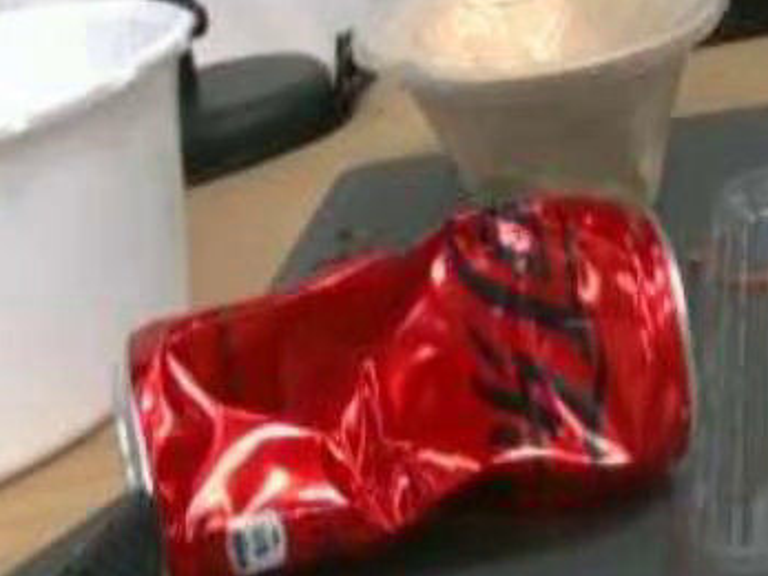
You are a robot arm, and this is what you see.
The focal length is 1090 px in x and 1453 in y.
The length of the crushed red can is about 5.3 inches.
